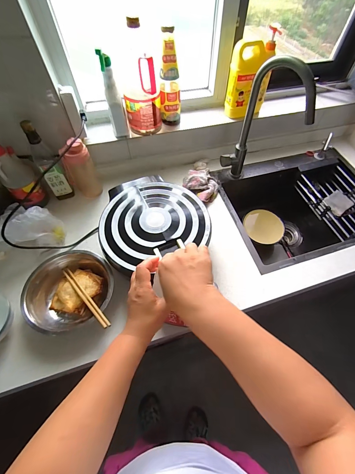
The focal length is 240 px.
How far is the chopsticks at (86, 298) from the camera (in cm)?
61.4
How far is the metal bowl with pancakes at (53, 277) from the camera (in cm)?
64.4
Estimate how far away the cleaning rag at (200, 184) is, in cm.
87.7
